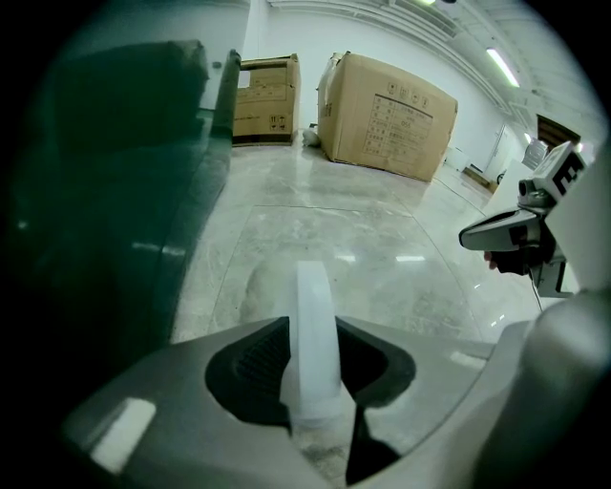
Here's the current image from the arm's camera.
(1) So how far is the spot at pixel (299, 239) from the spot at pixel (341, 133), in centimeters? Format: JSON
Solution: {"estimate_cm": 51.0}
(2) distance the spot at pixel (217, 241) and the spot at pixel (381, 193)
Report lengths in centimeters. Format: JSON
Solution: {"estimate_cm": 43.9}
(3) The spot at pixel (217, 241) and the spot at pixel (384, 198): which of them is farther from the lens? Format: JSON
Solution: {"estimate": "spot at pixel (384, 198)"}
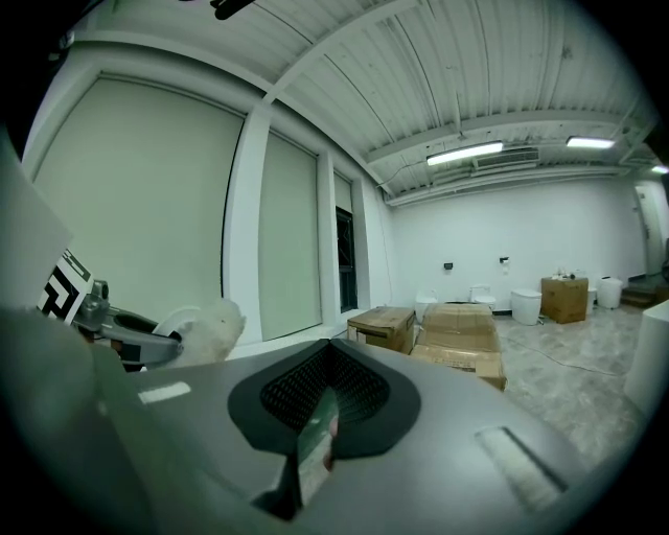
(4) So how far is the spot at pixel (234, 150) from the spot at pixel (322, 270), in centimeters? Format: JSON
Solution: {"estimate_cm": 141.4}
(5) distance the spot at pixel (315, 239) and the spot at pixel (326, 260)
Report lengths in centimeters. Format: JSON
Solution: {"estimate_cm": 26.6}
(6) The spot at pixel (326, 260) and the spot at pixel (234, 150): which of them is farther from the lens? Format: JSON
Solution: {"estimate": "spot at pixel (326, 260)"}
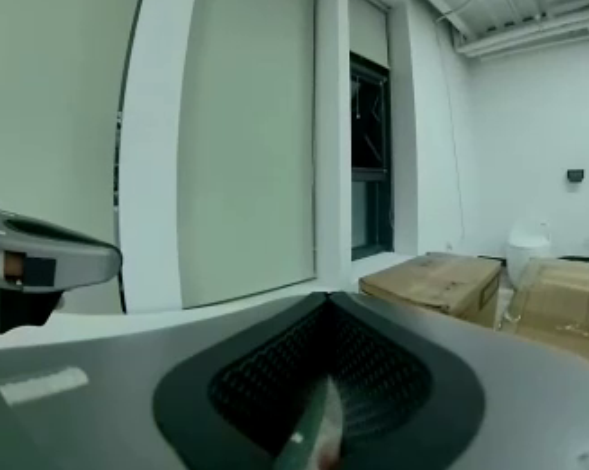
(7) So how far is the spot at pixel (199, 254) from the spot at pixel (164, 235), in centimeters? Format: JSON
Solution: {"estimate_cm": 26.0}
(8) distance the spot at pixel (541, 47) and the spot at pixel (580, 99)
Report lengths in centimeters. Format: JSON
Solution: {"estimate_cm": 68.7}
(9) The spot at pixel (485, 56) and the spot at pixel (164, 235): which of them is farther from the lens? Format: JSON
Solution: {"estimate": "spot at pixel (485, 56)"}
